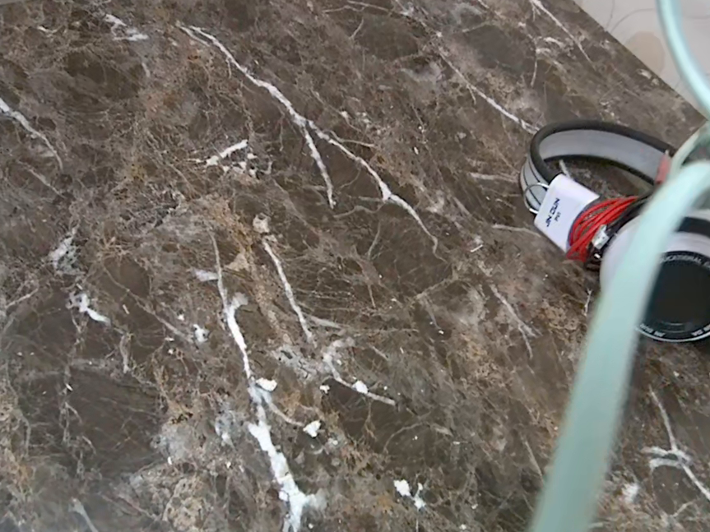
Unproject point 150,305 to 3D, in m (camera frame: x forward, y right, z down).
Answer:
(0.368, -0.129, 0.025)

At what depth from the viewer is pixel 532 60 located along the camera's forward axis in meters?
0.572

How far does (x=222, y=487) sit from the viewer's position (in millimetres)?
311

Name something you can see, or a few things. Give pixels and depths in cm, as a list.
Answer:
- white headset [689, 283]: 34.2 cm

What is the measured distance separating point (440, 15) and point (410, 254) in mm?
304

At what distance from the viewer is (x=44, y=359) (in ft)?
1.120

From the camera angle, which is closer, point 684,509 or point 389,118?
point 684,509

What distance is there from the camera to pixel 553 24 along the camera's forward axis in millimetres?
617

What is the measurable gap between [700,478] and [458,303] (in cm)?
19.3

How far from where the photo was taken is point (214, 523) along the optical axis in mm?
301

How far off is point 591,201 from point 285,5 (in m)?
0.358

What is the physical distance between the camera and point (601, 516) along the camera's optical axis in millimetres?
322

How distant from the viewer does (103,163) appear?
16.80 inches

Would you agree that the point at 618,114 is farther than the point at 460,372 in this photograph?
Yes

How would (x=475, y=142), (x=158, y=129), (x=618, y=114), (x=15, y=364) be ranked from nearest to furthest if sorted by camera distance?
1. (x=15, y=364)
2. (x=158, y=129)
3. (x=475, y=142)
4. (x=618, y=114)

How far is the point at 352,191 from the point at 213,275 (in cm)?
12.5

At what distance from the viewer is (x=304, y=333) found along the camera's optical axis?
36.9 centimetres

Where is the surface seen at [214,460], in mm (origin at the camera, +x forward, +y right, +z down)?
(319, -78, 104)
